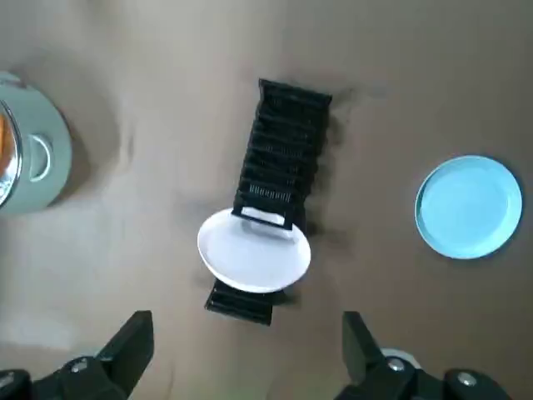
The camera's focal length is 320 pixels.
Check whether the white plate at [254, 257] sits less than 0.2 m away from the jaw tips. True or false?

False

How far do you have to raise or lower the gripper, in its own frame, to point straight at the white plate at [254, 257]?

Down 0.081 m

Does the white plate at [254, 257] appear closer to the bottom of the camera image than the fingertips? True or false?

False

